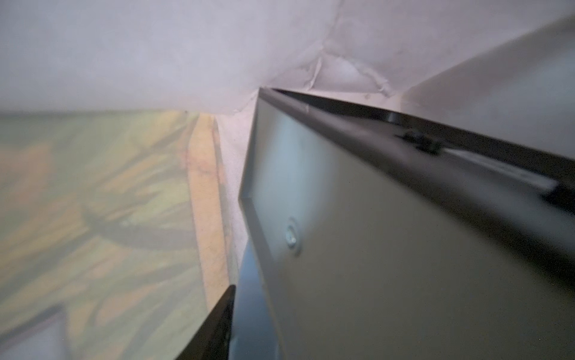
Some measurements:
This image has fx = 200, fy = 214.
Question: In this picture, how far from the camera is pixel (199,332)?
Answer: Roughly 65 millimetres from the viewpoint.

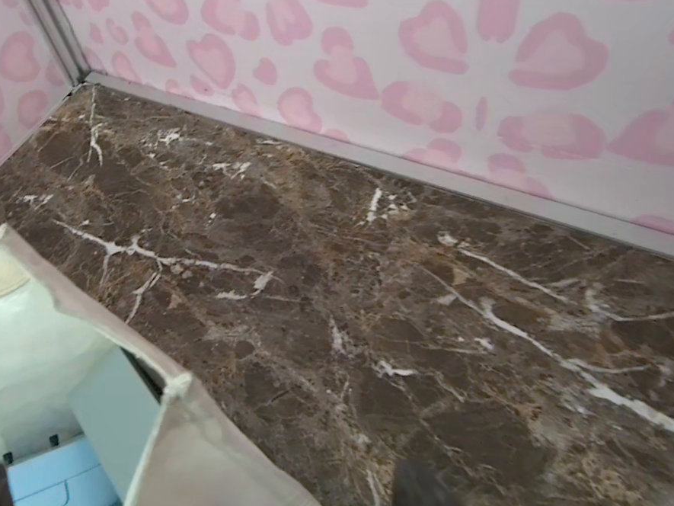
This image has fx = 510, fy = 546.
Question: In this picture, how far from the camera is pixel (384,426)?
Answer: Roughly 412 millimetres from the viewpoint.

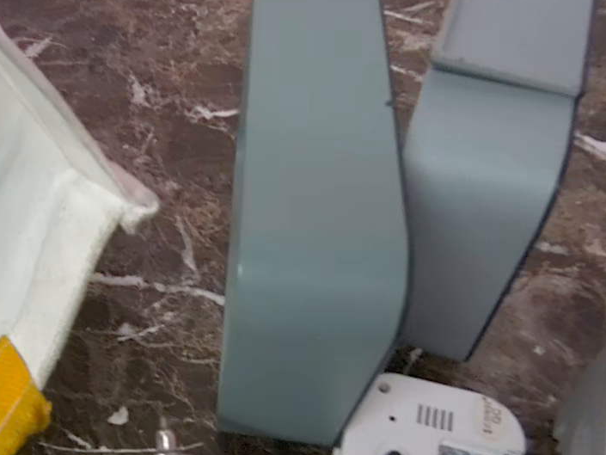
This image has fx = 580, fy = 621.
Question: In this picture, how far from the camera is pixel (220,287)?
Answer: Roughly 262 millimetres from the viewpoint.

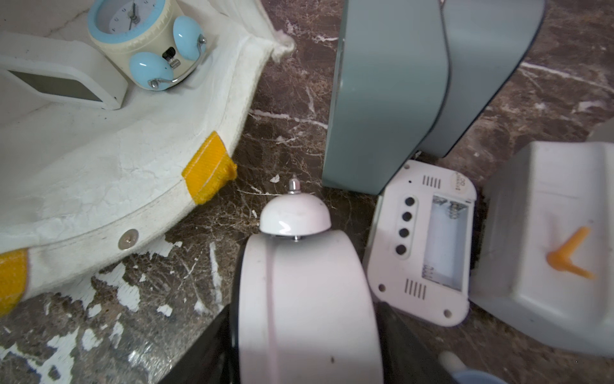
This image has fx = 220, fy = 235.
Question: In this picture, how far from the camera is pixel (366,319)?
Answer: Roughly 77 millimetres from the viewpoint.

